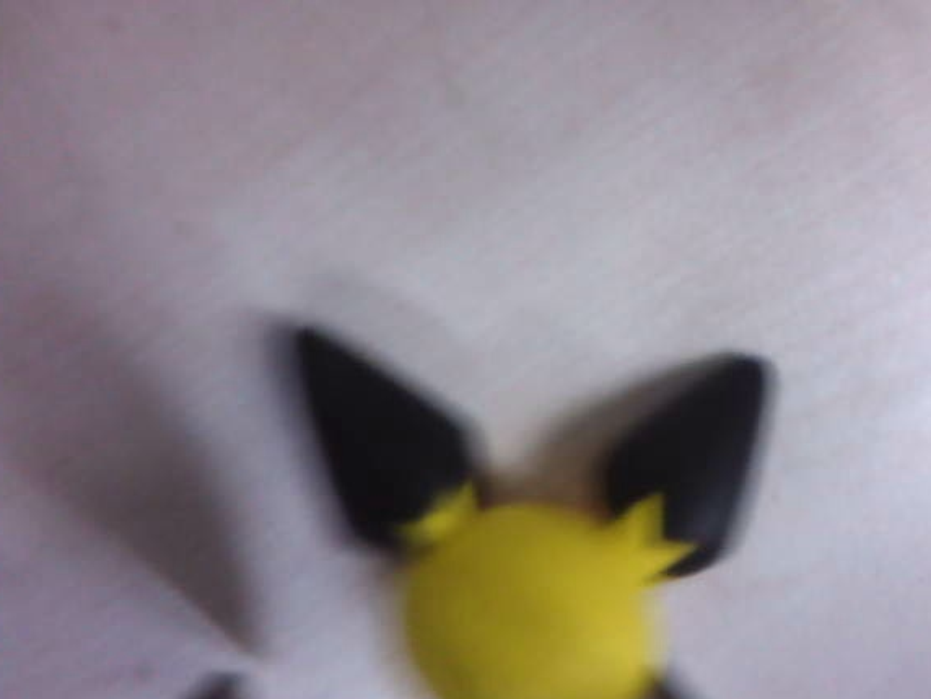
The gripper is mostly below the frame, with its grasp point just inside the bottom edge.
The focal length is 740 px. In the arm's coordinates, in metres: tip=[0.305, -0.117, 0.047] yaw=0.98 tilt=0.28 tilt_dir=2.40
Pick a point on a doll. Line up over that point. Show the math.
Doll: at (531, 626)
Spot straight below the gripper: (439, 689)
Error right in the image ~ 0.012 m
Error up in the image ~ 0.015 m
Image right, in the arm's axes = (cos(yaw), sin(yaw)) = (cos(0.98), sin(0.98)) = (0.557, 0.830)
Image up, in the arm's axes = (-sin(yaw), cos(yaw)) = (-0.830, 0.557)
Move = error right * image right + error up * image up = 0.012 * (0.557, 0.830) + 0.015 * (-0.830, 0.557) = (-0.006, 0.018) m
New position = tip + move = (0.305, -0.117) + (-0.006, 0.018) = (0.299, -0.099) m
Distance to move = sqrt((-0.006)**2 + 0.018**2) = 0.019 m
Lined up to begin with (within 0.02 m)? 0.019 < 0.02, so yes
